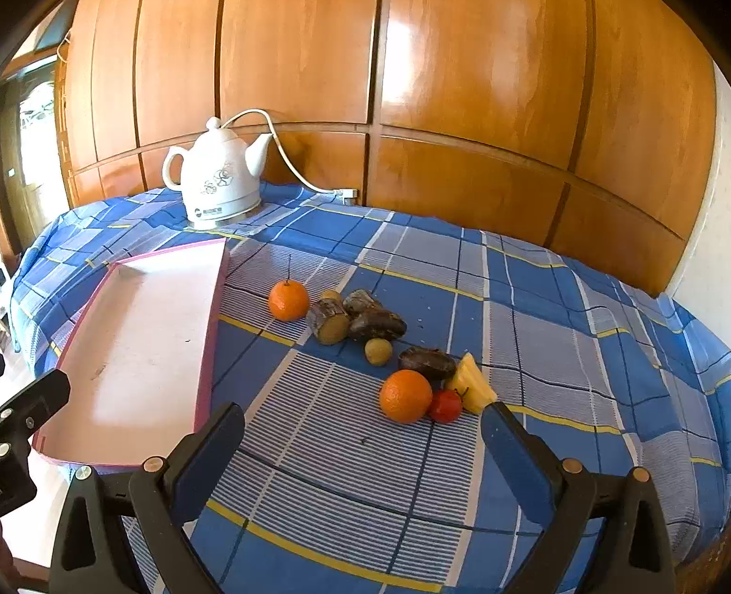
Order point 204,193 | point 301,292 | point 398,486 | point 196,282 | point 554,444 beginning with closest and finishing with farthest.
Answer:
point 398,486, point 554,444, point 301,292, point 196,282, point 204,193

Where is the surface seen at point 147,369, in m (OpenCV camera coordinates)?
(-0.204, 0.064, 0.207)

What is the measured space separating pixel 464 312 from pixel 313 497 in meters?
0.25

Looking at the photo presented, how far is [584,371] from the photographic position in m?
0.25

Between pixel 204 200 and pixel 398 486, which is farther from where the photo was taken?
pixel 204 200

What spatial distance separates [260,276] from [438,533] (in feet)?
1.05

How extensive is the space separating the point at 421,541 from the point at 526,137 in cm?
57.8

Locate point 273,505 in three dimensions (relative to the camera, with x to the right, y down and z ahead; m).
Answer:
(-0.059, 0.131, 0.142)

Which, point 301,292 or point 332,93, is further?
point 332,93

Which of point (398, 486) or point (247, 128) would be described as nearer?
point (398, 486)

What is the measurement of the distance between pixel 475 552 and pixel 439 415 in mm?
108

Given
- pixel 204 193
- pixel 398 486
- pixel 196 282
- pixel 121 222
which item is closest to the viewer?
pixel 398 486

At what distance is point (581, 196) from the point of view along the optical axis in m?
0.42

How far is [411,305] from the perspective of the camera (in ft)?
1.06

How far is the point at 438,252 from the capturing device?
1.392 feet

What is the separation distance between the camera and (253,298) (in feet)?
0.99

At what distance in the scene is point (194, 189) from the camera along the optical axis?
1.346 feet

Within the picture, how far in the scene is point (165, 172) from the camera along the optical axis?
431mm

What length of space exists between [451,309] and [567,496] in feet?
0.92

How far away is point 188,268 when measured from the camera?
0.34 m

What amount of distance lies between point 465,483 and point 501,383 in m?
0.11

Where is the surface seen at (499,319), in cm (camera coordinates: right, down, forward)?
(15.7, 2.4, 31.2)

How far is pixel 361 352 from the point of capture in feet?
0.84
